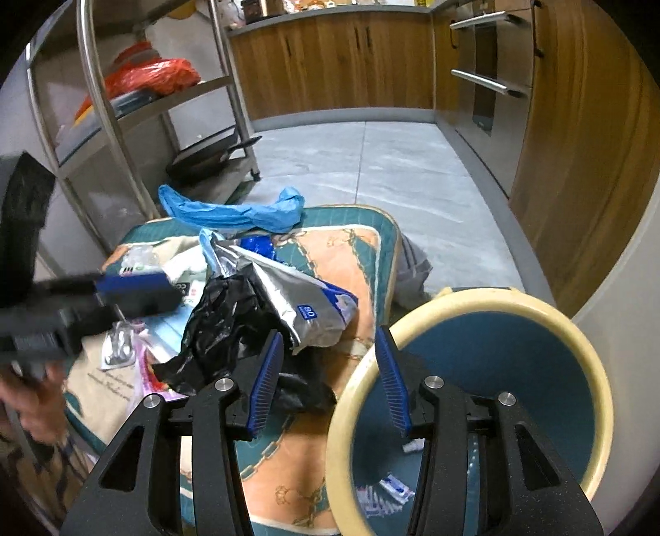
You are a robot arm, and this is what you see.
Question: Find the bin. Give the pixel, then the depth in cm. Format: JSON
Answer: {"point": [491, 354], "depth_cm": 21.6}

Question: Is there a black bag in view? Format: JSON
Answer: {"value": true}

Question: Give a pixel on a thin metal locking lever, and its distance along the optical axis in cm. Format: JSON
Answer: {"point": null, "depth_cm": null}

